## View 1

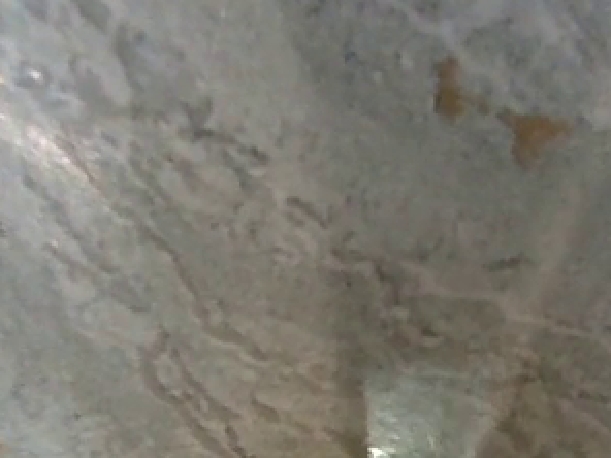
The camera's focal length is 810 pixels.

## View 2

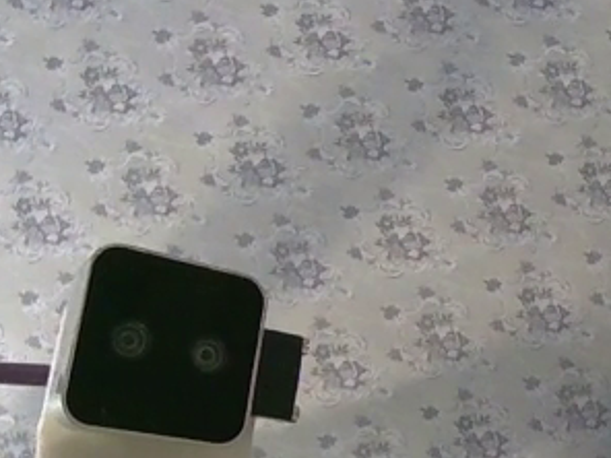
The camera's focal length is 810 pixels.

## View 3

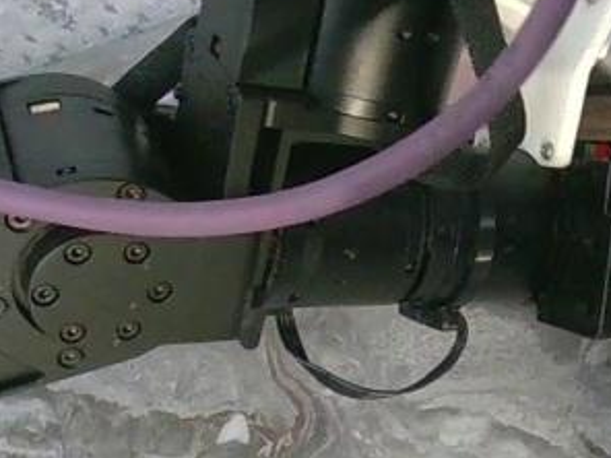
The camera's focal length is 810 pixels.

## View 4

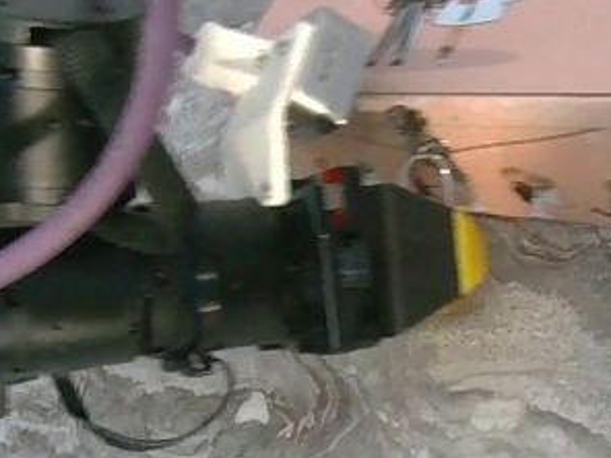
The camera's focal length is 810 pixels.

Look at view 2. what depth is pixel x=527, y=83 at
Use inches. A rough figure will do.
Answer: around 26 inches
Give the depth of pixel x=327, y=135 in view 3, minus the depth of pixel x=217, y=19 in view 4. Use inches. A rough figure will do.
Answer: -18 inches
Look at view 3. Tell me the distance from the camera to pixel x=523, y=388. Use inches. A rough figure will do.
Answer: around 14 inches
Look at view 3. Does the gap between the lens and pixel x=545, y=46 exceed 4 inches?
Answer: yep
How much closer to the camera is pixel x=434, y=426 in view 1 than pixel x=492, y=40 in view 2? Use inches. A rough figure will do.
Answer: 23 inches
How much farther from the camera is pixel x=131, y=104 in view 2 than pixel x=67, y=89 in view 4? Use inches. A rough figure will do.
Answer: 18 inches
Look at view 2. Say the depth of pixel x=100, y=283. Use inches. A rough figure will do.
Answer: around 7 inches
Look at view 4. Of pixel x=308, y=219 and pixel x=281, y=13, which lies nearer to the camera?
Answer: pixel x=308, y=219
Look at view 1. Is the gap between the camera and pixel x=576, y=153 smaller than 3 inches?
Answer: yep
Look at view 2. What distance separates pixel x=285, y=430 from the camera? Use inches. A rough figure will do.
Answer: around 25 inches
